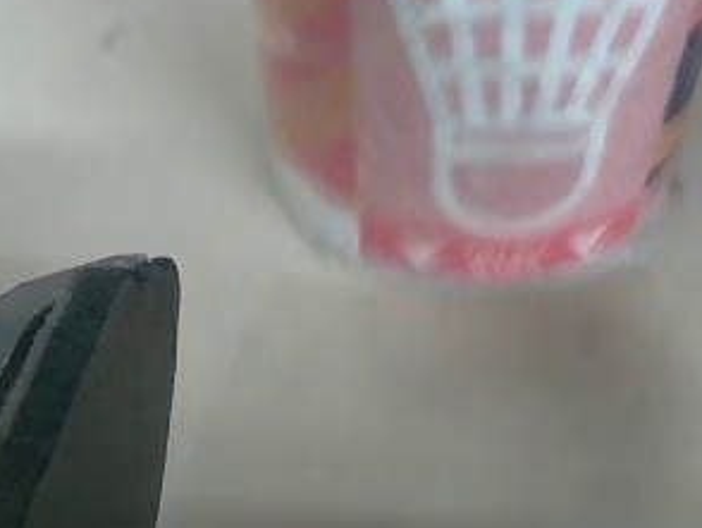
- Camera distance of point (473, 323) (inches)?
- Its depth is about 4.9 inches.
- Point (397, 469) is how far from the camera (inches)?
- The camera is 4.4 inches from point (397, 469).
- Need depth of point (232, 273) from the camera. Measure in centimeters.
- I'd say 13.1 centimeters.
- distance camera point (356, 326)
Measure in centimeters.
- I'd say 12.5 centimeters.
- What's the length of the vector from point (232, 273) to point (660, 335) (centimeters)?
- Looks like 5.7 centimeters.
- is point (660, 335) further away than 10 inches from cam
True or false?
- False
